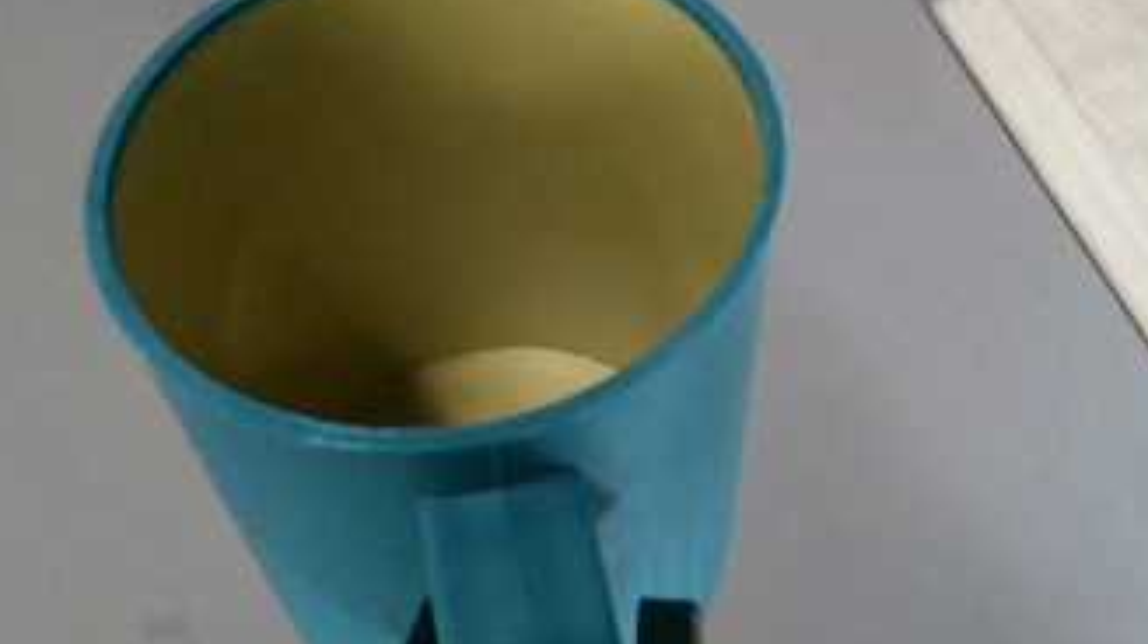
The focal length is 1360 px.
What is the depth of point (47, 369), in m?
0.502
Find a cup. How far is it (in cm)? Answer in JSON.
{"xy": [442, 295], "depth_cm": 22.4}
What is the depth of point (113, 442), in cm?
50.4
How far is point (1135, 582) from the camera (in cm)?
48.5
